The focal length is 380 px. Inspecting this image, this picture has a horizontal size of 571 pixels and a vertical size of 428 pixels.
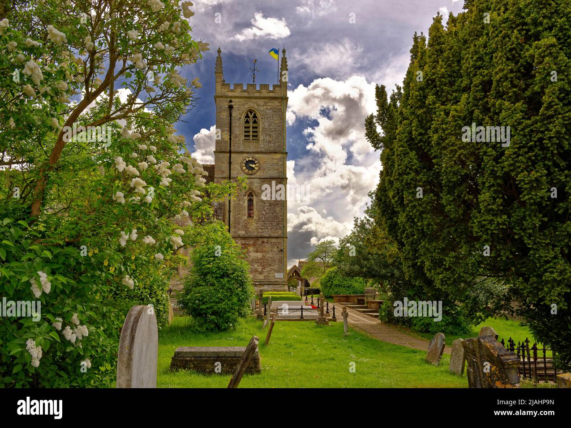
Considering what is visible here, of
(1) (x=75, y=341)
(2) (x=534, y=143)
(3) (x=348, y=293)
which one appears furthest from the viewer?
(3) (x=348, y=293)

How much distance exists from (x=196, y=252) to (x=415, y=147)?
9283mm

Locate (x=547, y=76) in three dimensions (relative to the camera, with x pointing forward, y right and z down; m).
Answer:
(7.18, 5.01, -2.63)

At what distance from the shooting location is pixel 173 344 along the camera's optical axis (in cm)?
1206

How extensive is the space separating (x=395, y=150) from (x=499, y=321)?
53.3 feet

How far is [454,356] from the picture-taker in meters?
9.65

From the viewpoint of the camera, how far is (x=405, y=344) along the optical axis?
13.9 meters

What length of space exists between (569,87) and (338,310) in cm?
2056

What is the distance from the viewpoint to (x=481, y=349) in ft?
19.8

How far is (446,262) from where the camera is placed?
339 inches

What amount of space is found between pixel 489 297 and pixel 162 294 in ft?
35.6

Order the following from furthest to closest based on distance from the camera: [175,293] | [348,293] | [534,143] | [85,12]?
1. [348,293]
2. [175,293]
3. [534,143]
4. [85,12]

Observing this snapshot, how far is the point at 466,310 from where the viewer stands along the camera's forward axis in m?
9.06

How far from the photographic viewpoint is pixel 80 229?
465cm

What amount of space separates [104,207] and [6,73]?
2.30 meters

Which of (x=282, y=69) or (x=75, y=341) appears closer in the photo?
(x=75, y=341)

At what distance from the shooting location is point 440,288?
29.4ft

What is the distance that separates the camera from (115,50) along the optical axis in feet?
18.9

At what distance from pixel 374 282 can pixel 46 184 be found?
15446 millimetres

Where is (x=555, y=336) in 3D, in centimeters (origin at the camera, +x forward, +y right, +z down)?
(804, 579, 264)

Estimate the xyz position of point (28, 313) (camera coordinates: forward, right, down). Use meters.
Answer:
(3.94, -2.70, 1.05)

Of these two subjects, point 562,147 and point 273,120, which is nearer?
point 562,147

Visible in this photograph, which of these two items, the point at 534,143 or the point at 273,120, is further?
the point at 273,120
